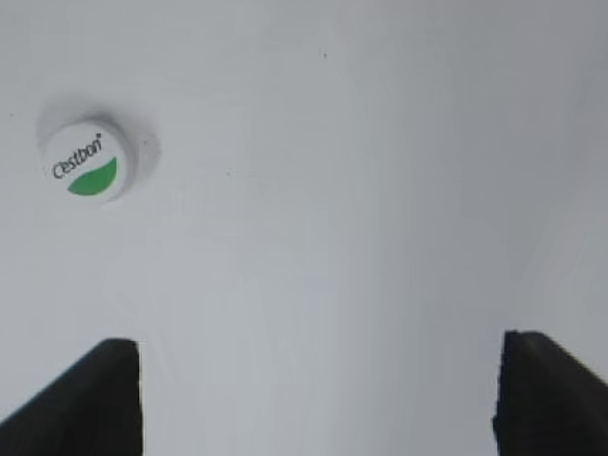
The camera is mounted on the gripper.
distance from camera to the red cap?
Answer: Red cap not found
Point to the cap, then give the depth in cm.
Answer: (91, 164), 24.5 cm
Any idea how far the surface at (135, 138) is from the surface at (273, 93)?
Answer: 5.3 cm
